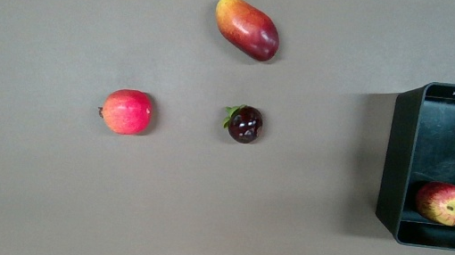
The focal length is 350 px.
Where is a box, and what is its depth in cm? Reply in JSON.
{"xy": [402, 162], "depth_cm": 52.6}
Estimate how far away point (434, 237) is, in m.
0.552
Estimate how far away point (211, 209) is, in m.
0.635
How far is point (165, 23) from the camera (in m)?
0.585
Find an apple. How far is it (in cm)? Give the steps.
Position in the image: (444, 202)
Opposite edges: (437, 222), (450, 184)
Size in the image = sqrt((450 - 437)^2 + (222 - 184)^2) = 40 px
Physical size: about 6.4 cm
Distance = focal length * physical size / size in the image = 350 * 6.4 / 40 = 56.0 cm
